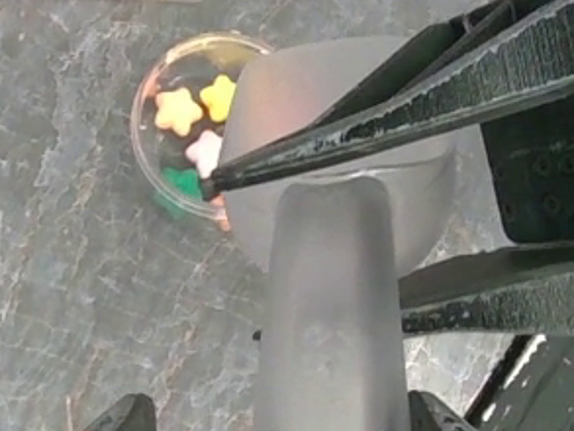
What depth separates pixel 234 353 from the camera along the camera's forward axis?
425 millimetres

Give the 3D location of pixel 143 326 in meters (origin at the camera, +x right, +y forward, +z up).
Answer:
(-0.071, 0.419, -0.055)

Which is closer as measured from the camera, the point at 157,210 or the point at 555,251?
the point at 555,251

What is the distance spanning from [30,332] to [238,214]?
25.1 centimetres

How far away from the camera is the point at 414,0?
48.4cm

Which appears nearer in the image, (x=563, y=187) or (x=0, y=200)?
(x=563, y=187)

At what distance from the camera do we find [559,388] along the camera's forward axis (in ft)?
1.48

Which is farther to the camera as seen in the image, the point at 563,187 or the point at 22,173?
the point at 22,173

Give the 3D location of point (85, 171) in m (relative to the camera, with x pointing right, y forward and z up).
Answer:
(-0.101, 0.430, 0.021)

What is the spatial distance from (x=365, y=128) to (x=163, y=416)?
278 mm

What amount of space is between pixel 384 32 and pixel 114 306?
0.683ft

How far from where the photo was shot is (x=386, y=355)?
139 mm

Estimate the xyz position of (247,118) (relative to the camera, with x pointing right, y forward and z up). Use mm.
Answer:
(-9, 207, 23)

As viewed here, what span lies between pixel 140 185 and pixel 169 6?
0.10 meters

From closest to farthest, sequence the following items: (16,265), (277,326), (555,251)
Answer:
(277,326) → (555,251) → (16,265)

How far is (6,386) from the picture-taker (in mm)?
401

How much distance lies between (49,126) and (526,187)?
0.929 feet

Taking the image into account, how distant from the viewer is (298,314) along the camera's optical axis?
0.14 m

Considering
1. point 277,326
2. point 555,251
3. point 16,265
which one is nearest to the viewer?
point 277,326

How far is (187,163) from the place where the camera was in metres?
0.44

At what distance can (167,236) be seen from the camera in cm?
43.1

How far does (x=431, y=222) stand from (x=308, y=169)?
44mm

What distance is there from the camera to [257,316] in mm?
431
